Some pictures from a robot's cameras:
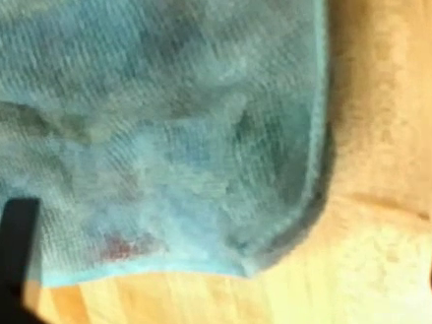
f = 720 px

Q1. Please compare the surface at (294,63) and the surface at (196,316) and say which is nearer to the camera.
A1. The surface at (294,63).

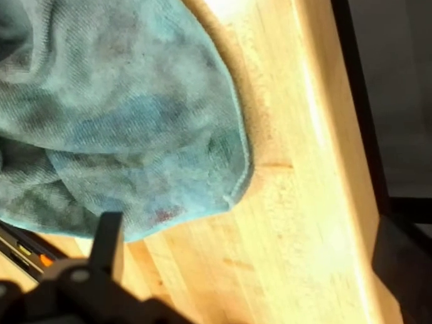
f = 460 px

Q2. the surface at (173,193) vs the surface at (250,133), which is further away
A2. The surface at (173,193).

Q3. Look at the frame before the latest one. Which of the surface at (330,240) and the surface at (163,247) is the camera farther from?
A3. The surface at (163,247).

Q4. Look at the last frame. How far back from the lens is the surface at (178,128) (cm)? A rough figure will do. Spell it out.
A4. Twenty-eight centimetres.

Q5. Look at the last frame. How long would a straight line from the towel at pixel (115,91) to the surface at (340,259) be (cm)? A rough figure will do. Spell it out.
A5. Seventeen centimetres.

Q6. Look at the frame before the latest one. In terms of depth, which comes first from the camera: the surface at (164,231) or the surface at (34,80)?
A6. The surface at (34,80).

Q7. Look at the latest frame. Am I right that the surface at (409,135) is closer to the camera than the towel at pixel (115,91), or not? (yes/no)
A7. No.

